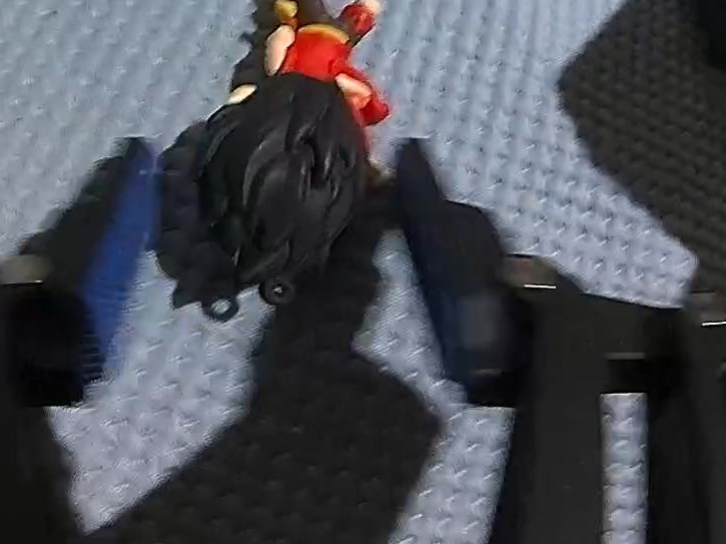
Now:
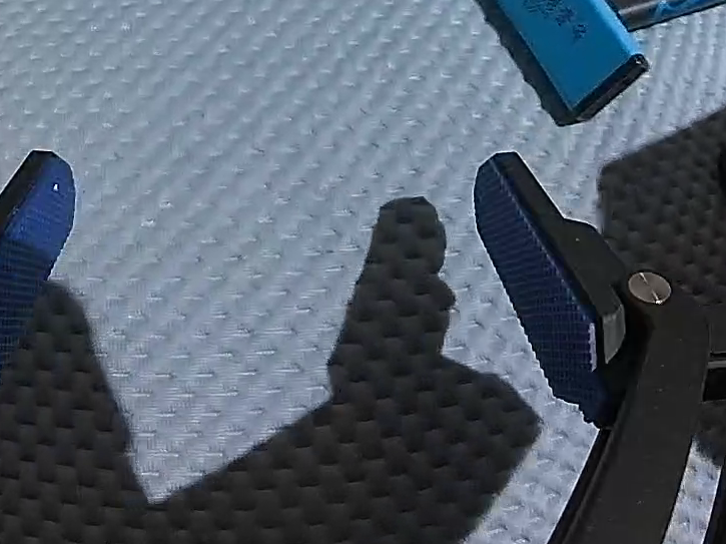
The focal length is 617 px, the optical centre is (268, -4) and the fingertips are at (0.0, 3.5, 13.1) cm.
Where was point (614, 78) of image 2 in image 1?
out of view
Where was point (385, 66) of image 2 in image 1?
out of view
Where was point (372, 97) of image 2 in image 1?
out of view
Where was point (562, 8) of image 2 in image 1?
out of view
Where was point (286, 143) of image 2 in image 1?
out of view
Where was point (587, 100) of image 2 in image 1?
out of view
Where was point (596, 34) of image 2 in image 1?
out of view
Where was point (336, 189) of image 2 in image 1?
[21, 61]
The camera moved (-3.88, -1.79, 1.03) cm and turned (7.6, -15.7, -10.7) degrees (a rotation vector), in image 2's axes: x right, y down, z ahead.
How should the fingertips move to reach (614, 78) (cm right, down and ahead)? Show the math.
In image 1: out of view, so can't triangulate
Estimated depth ~ 13.5 cm
Right of the camera ~ 8.6 cm
Down from the camera ~ 2.0 cm
From the fingertips = (right, down, depth) - fingertips = (8.6, 2.0, 13.5) - (0.0, 3.5, 13.1) = (8.6, -1.5, 0.4) cm
Would closing now pinch that exact spot? no
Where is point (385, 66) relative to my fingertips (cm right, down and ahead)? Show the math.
In image 1: out of view, so can't triangulate
Estimated depth ~ 15.8 cm
Right of the camera = (x - centre x) * depth / focal length = (385 - 268) * 15.8 / 617 = 3.0 cm
Down from the camera = (y - centre y) * depth / focal length = (66 - (-4)) * 15.8 / 617 = 1.8 cm
From the fingertips = (right, down, depth) - fingertips = (3.0, 1.8, 15.8) - (0.0, 3.5, 13.1) = (3.0, -1.7, 2.7) cm
Would closing now pinch that exact spot? no
